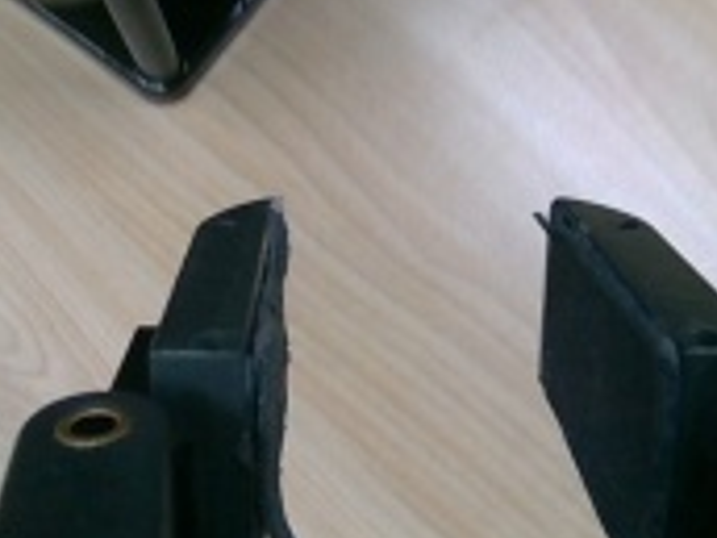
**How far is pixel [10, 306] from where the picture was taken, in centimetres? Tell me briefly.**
Looks like 32.2 cm.

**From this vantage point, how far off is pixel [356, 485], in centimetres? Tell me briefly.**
Close to 31.8 cm.

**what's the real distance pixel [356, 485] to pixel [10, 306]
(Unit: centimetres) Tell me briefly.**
Around 13.8 cm.

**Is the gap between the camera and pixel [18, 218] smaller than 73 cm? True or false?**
true

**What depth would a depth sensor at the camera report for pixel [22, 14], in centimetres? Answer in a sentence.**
It's roughly 33.7 cm from the lens.

